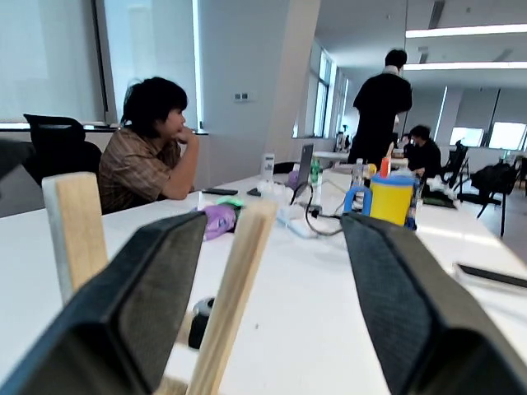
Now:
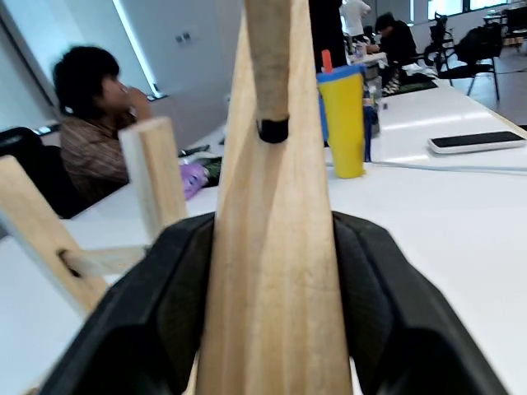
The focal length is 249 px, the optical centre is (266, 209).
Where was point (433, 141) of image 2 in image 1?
[461, 266]
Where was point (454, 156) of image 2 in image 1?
[479, 284]
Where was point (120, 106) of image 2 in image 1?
[174, 135]
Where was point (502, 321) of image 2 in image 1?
out of view
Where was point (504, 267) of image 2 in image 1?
out of view
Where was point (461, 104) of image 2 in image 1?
[482, 233]
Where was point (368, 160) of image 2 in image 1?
hidden
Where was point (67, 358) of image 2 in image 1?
on the gripper
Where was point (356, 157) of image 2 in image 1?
hidden
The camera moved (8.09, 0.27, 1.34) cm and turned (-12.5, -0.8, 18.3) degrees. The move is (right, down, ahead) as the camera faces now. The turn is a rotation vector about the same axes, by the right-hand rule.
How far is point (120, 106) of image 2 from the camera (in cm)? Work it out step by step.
Match in image 1: (174, 135)
Lens distortion: small
Corrected for the turn = (174, 135) rotated by (12.5, 0.8, -18.3) degrees = (142, 109)
Shift in x = 142 - 120 = 22 px
Pixels from centre = 142 - 266 = -124 px
Depth = (focal length · move right - pixels from centre · move ahead) / shift = (249 · 8.09 - (-124) · 1.34) / 22 = (2014.41 - (-166.16)) / 22 = 2180.57 / 22 = 99.1 cm
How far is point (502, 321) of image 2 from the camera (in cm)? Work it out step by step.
Match in image 1: out of view, so can't triangulate
Estimated depth ≈ 22.0 cm
